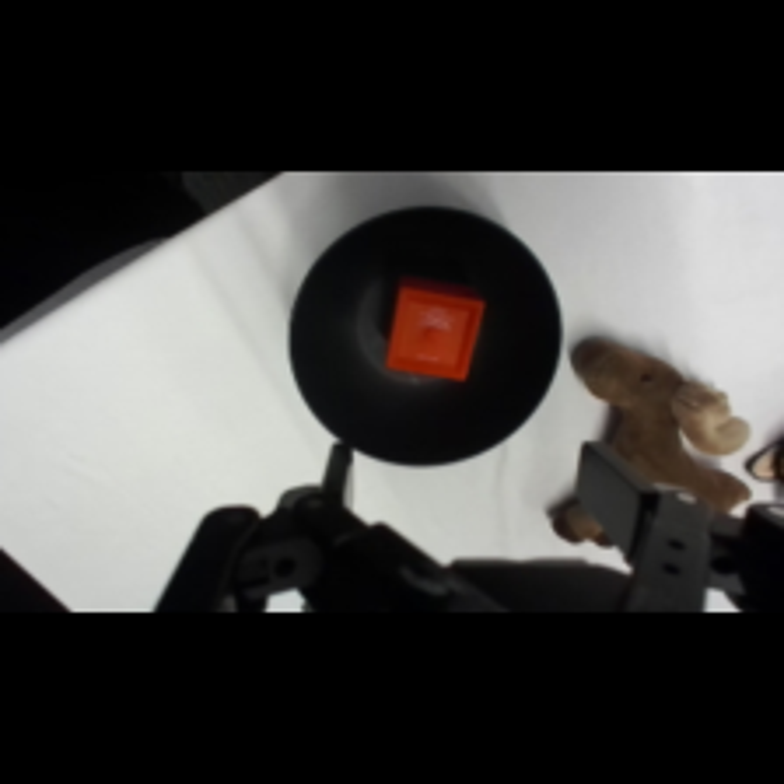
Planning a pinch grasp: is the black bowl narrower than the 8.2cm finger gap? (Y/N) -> N.
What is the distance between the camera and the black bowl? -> ~31.7cm.
